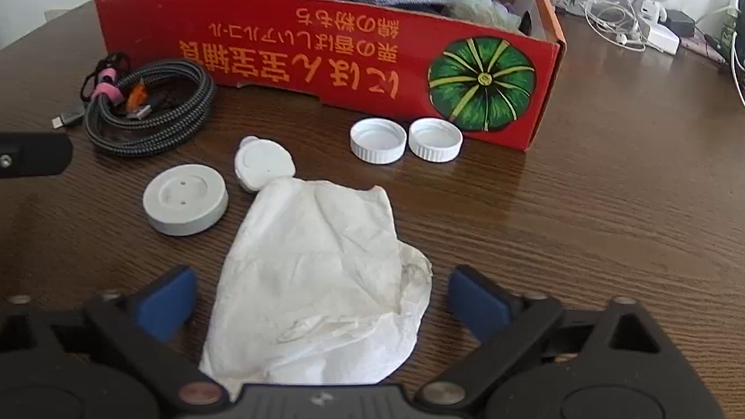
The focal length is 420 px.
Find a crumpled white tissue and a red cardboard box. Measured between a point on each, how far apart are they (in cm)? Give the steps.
Crumpled white tissue: at (323, 285), depth ~ 13.2 cm
Red cardboard box: at (323, 62), depth ~ 23.9 cm
Offset in the image plane ~ 10.2 cm
Depth offset = 23.9 - 13.2 = 10.7 cm
Distance = sqrt(offset in the image plane**2 + depth offset**2) = sqrt(10.2**2 + 10.7**2) = 14.8 cm
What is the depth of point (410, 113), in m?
0.239
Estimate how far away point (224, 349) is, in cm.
11.4
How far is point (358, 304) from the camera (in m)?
0.126
